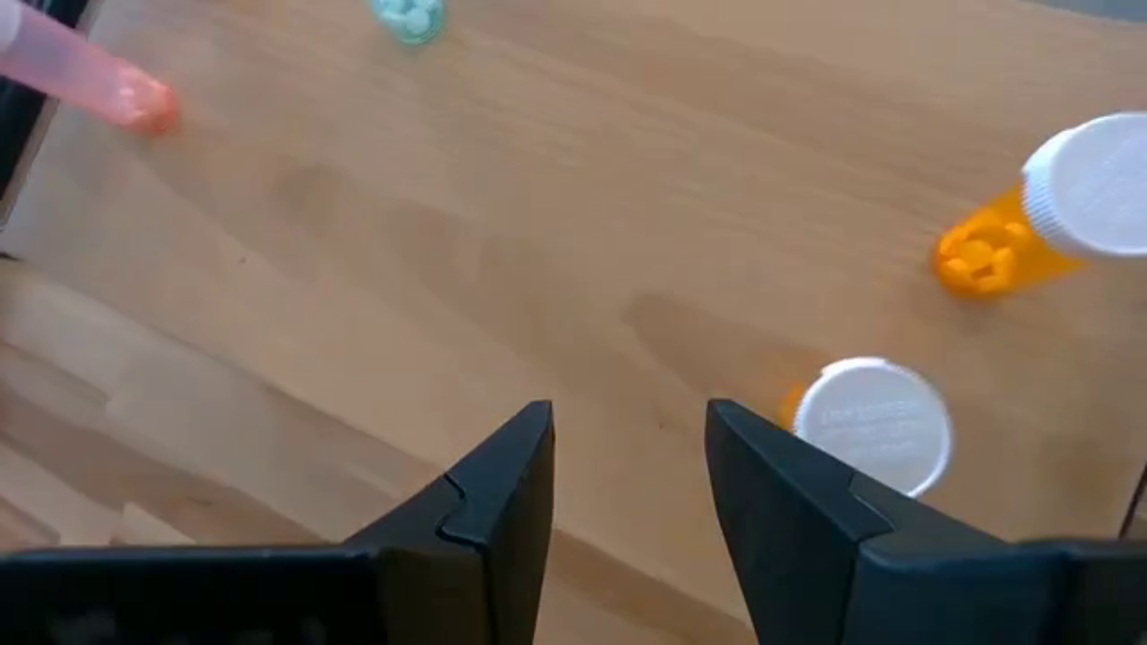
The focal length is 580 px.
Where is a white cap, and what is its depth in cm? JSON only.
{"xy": [1085, 171], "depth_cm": 10.5}
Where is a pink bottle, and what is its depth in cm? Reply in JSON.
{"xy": [49, 60], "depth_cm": 19.2}
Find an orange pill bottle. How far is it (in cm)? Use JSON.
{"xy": [1065, 221], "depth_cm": 10.5}
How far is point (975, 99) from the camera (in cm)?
16.8
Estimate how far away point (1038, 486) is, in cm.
15.3
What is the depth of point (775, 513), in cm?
7.7
